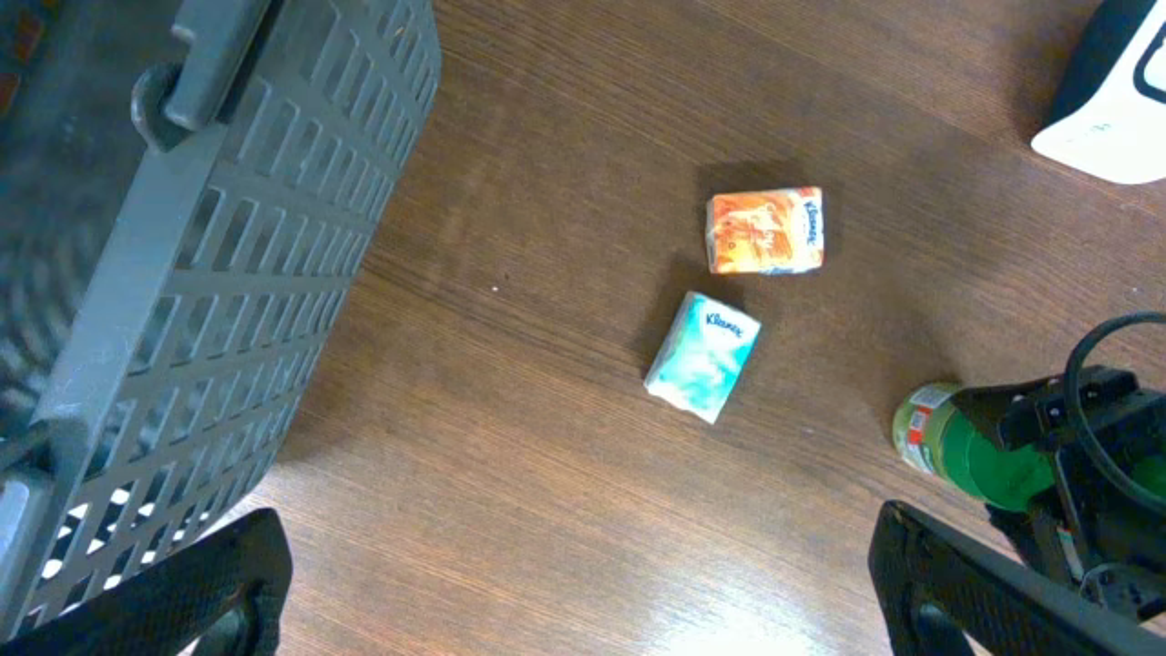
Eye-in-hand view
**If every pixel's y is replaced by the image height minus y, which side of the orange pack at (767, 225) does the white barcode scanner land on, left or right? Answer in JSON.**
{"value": "right"}

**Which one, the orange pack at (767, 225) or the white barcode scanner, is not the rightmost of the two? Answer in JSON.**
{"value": "the orange pack"}

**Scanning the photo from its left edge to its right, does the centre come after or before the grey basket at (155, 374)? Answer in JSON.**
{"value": "after"}

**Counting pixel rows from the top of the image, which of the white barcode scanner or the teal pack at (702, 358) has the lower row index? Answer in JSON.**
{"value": "the white barcode scanner"}

